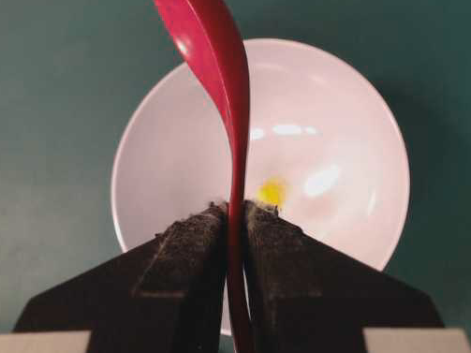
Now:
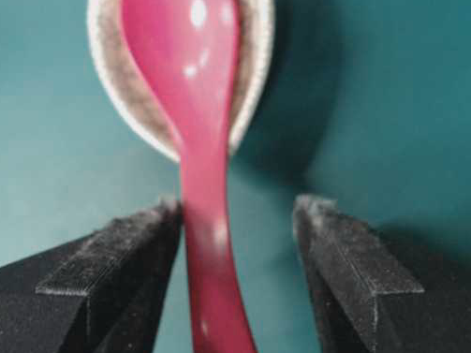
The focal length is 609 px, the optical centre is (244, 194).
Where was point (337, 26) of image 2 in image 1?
out of view
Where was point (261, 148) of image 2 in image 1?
out of view
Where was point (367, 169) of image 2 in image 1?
out of view
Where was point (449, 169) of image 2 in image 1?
out of view
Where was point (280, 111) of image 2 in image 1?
out of view
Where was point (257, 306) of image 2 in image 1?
out of view
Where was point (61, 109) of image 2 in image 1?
out of view
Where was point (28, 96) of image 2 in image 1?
out of view
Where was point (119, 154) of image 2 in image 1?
out of view
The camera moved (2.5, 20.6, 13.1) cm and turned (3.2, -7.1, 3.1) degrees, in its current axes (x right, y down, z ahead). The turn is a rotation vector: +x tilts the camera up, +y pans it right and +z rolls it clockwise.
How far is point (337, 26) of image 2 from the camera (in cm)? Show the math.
In image 1: out of view, so can't triangulate
Depth by eye: about 20.5 cm
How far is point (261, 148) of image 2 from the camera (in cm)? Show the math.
In image 1: out of view, so can't triangulate
Depth by eye: about 20.4 cm
